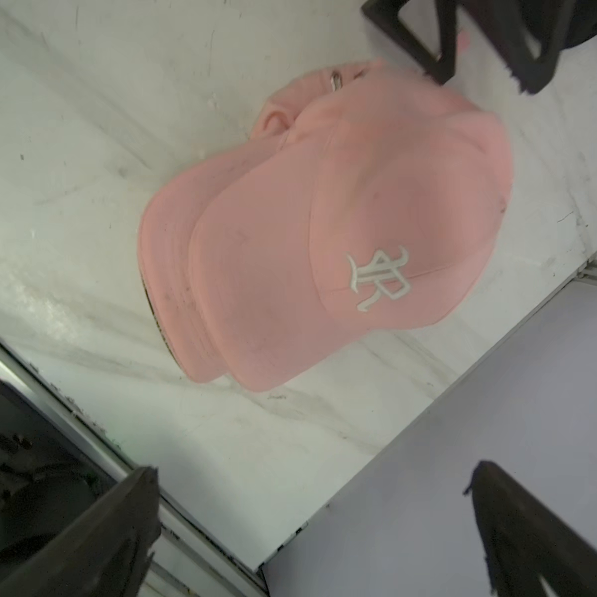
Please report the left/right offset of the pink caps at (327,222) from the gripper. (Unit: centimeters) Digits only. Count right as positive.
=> +0.7
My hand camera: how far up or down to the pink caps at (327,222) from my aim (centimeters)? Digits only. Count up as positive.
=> +2.9
